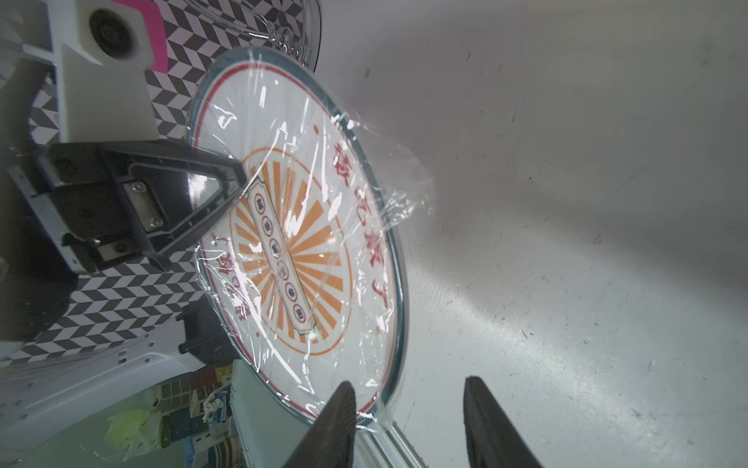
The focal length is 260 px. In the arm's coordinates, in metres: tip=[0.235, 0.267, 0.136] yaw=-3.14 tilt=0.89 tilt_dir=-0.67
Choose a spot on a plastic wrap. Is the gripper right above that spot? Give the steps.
Plastic wrap: pixel (300, 262)
Spot straight below the gripper: (516, 323)
Error right in the picture ≈ -0.070 m
Error up in the picture ≈ 0.041 m
Picture right, in the arm's axes = (cos(yaw), sin(yaw)) = (cos(-3.14), sin(-3.14)) = (-1.000, -0.002)
Picture up, in the arm's axes = (-sin(yaw), cos(yaw)) = (0.002, -1.000)
Move = error right × picture right + error up × picture up = -0.070 × (-1.000, -0.002) + 0.041 × (0.002, -1.000) = (0.070, -0.041) m
Goal = tip + move = (0.235, 0.267) + (0.070, -0.041) = (0.305, 0.226) m
Length of the move = √(0.070² + (-0.041)²) = 0.081 m
Lined up (within 0.02 m)? 0.081 ≥ 0.02, so no
